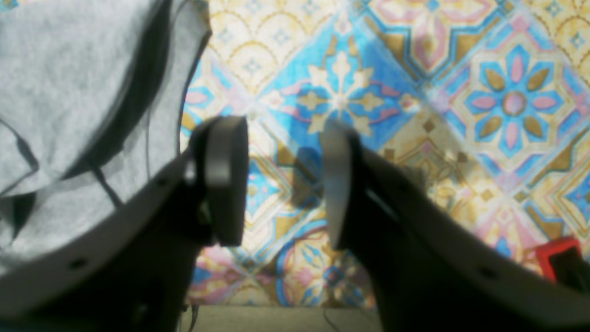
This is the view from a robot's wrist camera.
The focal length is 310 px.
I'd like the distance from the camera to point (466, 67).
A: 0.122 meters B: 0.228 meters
B
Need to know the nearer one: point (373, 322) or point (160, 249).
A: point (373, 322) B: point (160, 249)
B
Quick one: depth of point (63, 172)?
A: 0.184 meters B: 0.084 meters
A
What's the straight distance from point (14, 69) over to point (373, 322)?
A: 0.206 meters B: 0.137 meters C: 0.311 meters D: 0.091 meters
C
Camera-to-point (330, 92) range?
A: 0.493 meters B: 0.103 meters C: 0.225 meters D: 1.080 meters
C
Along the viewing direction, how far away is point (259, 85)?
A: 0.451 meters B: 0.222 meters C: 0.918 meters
B
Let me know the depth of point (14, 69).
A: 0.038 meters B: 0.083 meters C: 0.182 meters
C
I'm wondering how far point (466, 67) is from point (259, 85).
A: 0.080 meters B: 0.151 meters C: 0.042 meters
B
